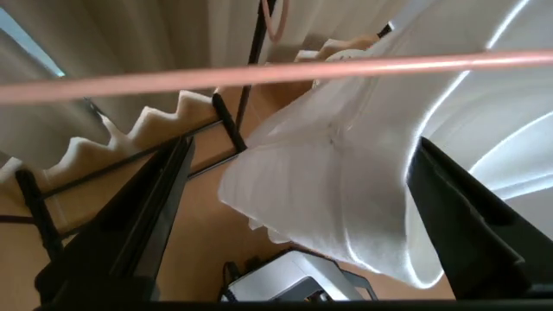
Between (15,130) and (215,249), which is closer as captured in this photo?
(15,130)

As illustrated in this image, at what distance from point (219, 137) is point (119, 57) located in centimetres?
52.0

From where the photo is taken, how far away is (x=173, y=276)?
103.3 cm

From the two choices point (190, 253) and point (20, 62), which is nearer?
point (20, 62)

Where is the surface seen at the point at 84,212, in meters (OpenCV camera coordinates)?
(-0.698, 0.201, 1.010)

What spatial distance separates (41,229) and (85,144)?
12.97 inches

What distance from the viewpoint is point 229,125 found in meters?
1.19

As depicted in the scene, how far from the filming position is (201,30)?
780mm

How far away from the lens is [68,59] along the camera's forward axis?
26.54 inches

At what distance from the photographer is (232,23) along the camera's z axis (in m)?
0.82

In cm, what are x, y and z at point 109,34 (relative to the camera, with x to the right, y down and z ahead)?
(-39.8, -29.6, 66.1)

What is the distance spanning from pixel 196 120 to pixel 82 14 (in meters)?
0.62

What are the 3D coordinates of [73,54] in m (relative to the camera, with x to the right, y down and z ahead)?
(-0.490, -0.252, 0.670)

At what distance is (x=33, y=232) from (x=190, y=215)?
0.53 metres

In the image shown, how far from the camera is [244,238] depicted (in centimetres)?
111.9

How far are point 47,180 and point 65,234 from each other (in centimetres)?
21.7

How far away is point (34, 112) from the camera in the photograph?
0.78 metres

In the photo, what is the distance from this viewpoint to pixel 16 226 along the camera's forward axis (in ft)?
3.12

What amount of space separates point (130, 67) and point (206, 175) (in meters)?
0.51

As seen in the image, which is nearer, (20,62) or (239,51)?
(20,62)

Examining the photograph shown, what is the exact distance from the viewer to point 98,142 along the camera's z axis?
1044 millimetres
